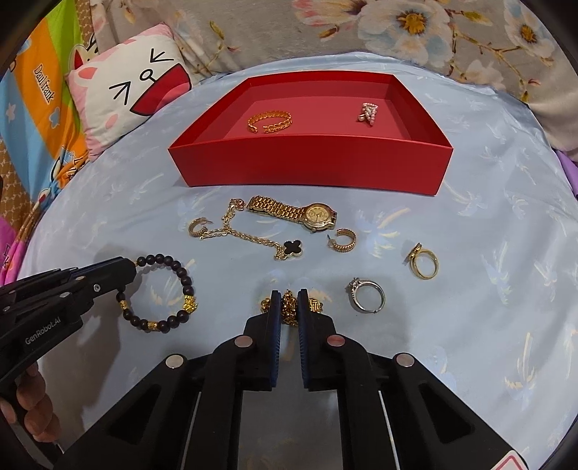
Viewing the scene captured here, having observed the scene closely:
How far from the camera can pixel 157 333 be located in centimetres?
12.6

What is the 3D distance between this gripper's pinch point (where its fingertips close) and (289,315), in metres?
0.009

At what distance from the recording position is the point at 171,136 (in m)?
0.315

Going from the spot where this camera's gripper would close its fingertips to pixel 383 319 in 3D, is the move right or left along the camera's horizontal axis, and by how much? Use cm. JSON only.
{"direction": "right", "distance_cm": 5.2}

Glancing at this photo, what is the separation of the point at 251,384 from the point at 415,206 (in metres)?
0.166

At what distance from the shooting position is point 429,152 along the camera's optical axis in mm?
130

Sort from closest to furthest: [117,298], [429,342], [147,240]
1. [429,342]
2. [117,298]
3. [147,240]

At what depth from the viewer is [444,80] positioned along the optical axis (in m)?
0.294

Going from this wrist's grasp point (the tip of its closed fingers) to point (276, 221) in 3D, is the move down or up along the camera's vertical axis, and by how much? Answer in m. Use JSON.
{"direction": "up", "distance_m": 0.053}

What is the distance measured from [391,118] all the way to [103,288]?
356 millimetres

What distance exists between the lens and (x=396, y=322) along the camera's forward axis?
0.367 ft

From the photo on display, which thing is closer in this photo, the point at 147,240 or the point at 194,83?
the point at 147,240

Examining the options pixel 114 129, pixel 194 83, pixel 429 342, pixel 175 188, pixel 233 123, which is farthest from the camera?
pixel 194 83

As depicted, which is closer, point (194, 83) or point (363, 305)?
point (363, 305)

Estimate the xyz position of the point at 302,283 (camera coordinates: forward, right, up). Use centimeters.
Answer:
(13.5, 0.8, -2.4)

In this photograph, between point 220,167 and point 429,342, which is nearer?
point 429,342

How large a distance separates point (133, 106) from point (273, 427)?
0.647m

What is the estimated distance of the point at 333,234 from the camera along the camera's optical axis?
154 mm

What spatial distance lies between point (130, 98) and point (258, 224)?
544 mm

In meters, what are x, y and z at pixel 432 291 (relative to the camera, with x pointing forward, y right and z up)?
(0.118, 0.089, -0.031)

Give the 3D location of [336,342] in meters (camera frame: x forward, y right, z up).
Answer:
(0.076, 0.017, -0.037)

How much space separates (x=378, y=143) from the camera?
0.448ft

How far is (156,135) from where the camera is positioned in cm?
33.8

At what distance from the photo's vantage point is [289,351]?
0.112 meters

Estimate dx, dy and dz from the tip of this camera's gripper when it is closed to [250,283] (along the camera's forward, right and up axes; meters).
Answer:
(0.011, -0.026, 0.011)

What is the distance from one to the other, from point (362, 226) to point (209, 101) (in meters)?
0.435

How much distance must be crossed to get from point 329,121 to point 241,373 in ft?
0.923
